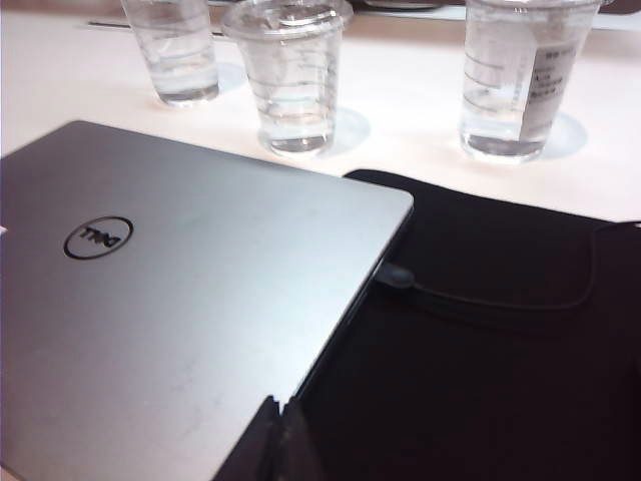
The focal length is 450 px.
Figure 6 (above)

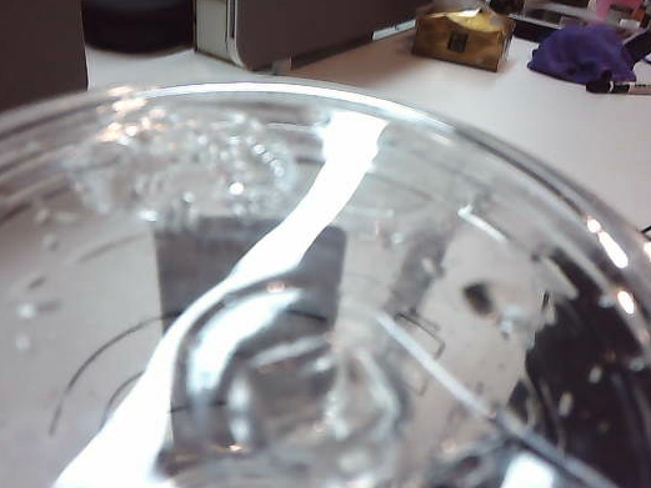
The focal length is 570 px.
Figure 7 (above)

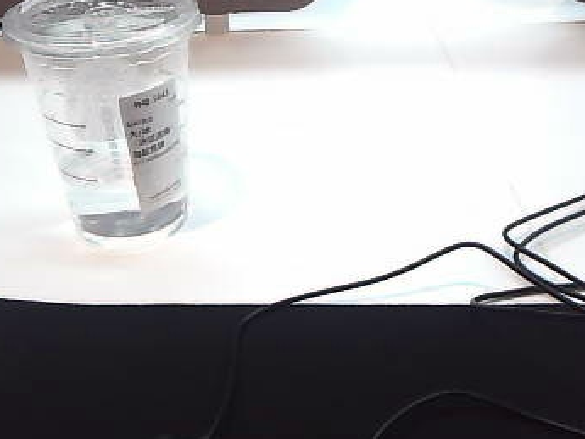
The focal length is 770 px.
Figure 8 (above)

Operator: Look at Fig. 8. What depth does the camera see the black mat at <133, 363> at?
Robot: 12.7 inches
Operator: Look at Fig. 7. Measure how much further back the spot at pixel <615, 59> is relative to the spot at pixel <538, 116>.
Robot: 5.7 inches
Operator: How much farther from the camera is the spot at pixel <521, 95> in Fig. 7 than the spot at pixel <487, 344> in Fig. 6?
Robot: 21.7 inches
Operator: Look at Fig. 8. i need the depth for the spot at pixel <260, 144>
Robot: 20.0 inches
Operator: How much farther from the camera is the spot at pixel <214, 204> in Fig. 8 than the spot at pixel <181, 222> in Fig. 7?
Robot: 11.0 inches
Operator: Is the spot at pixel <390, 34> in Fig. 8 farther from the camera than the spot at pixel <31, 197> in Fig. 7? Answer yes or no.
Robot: yes
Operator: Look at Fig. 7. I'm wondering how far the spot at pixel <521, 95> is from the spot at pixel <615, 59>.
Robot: 7.6 inches
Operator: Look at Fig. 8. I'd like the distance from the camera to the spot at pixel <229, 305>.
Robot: 14.0 inches
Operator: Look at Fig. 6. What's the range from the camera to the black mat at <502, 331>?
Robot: 8.8 inches
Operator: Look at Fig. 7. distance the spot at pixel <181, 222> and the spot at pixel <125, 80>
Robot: 21.5 inches
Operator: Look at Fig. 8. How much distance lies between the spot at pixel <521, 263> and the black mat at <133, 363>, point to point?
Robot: 7.6 inches
